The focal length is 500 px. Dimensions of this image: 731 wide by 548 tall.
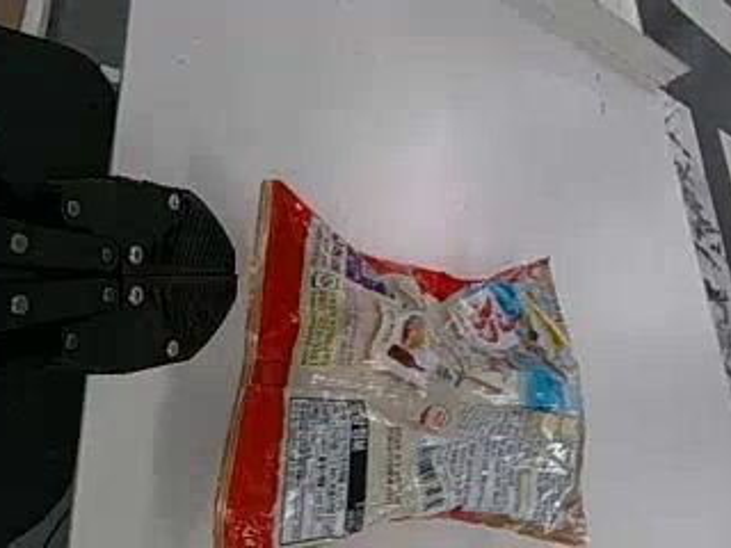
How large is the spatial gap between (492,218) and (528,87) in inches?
6.43

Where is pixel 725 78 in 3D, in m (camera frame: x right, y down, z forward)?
(2.405, -1.307, 3.169)

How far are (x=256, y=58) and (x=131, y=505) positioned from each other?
0.248 meters

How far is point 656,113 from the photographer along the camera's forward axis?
0.600m

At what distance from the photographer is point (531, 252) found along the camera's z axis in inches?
15.57

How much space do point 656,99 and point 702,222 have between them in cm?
219.3

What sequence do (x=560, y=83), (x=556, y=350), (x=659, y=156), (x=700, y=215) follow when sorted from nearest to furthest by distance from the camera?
(x=556, y=350) → (x=560, y=83) → (x=659, y=156) → (x=700, y=215)

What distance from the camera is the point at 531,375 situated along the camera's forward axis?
0.264 m

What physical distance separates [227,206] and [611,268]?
0.357 metres

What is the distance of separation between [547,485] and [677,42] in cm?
347.8

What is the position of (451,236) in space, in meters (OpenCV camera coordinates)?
(0.061, -0.027, 0.351)

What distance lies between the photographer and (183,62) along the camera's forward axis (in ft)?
0.907

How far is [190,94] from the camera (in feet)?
0.898

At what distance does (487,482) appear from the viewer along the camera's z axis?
24.8 centimetres

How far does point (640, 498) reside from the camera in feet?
1.263

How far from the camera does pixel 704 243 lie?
7.646ft

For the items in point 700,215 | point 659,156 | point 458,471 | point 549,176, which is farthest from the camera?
point 700,215

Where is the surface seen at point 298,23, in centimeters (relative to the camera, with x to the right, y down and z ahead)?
(-4.4, -16.6, 32.9)

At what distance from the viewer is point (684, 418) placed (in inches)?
17.68

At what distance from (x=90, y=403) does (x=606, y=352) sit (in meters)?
0.379

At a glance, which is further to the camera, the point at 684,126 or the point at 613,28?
the point at 684,126

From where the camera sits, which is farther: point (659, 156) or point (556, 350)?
point (659, 156)

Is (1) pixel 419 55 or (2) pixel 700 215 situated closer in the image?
(1) pixel 419 55
